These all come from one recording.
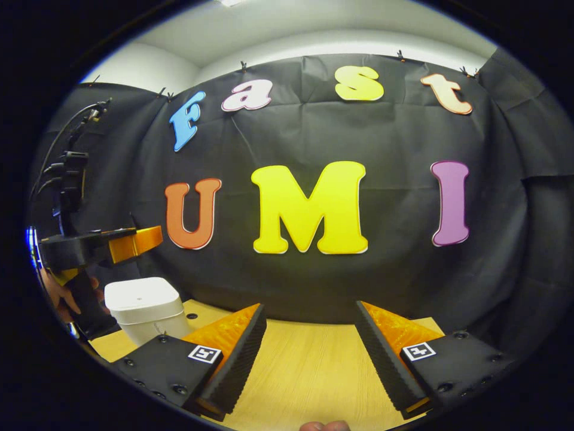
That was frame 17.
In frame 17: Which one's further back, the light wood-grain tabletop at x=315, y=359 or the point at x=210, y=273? point at x=210, y=273
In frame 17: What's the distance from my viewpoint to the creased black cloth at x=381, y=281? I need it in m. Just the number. 0.499
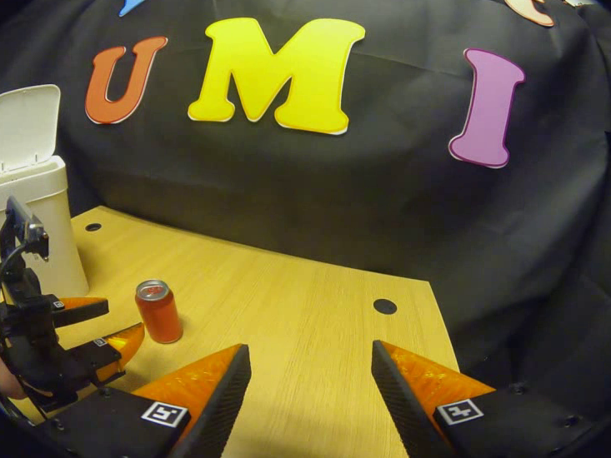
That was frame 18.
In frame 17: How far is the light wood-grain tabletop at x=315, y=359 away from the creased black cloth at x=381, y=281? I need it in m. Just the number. 0.341
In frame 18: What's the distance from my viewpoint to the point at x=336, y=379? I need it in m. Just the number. 0.340
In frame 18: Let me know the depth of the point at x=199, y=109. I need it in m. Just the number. 0.504
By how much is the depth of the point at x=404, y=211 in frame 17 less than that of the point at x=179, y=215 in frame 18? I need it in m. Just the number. 0.177
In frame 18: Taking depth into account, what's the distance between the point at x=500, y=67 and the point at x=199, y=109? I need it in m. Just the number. 0.693
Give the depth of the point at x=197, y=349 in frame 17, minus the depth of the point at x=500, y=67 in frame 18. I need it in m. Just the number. -0.302
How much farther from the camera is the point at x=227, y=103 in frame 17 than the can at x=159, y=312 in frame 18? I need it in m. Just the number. 0.375
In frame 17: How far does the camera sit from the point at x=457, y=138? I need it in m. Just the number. 0.436
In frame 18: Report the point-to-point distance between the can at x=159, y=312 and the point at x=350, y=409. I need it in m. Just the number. 0.306
